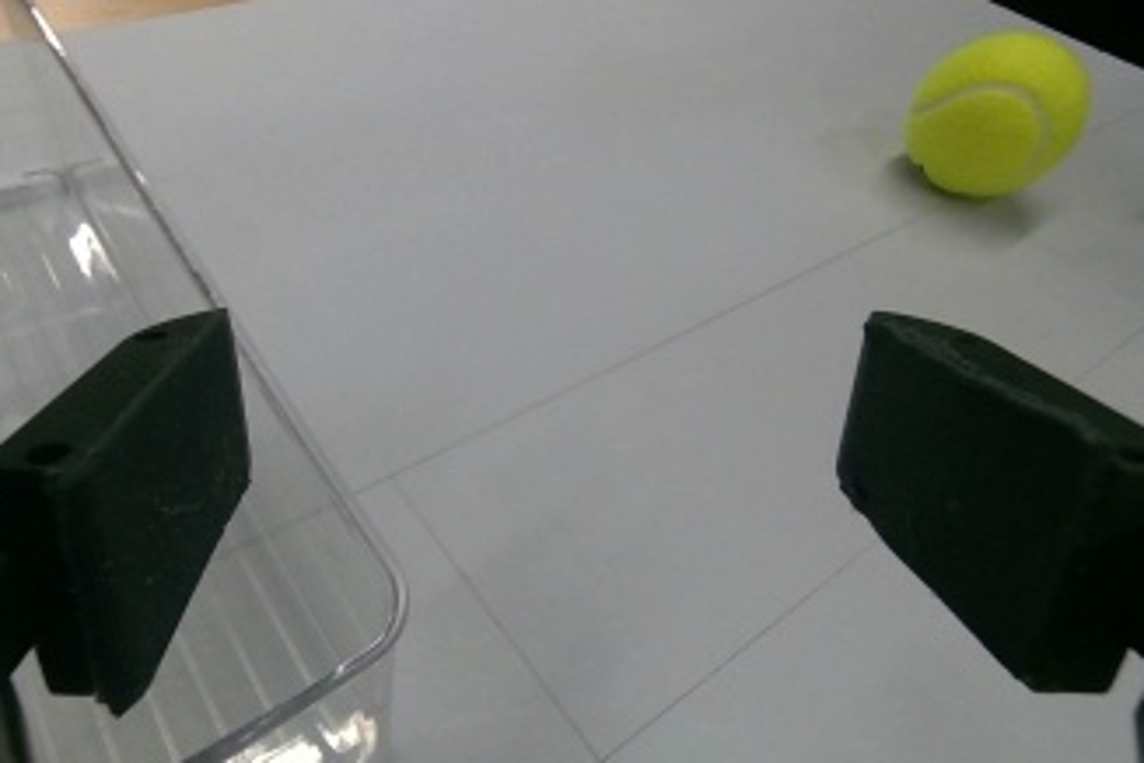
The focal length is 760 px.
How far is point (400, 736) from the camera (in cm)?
16.6
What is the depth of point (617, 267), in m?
0.284
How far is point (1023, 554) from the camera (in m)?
0.074
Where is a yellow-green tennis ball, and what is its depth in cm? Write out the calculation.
Location: (998, 113)
Edge pixels: (944, 59), (1050, 165)
Span in pixels = sqrt((1050 - 944)^2 + (165 - 59)^2) = 150 px
Real span ≈ 6.2 cm
Distance from the camera = focal length * real span / span in pixels = 760 * 6.2 / 150 = 31.4 cm
